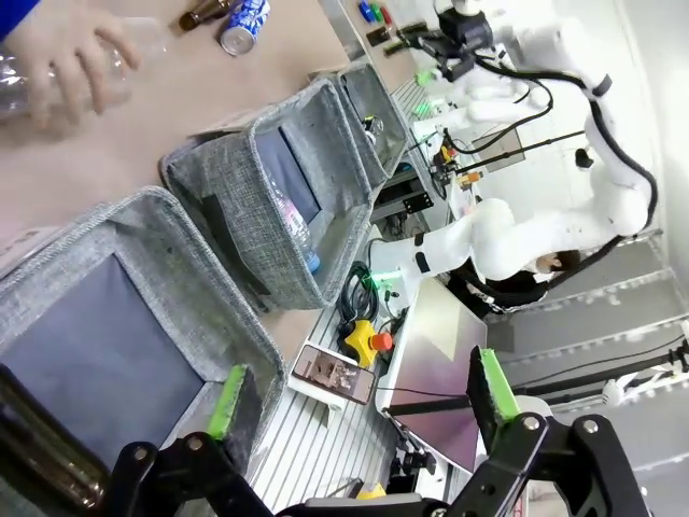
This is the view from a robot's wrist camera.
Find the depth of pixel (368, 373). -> Maybe 0.712 m.
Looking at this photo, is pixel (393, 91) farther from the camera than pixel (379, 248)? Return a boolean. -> true
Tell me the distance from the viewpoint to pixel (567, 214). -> It's about 0.792 m away.
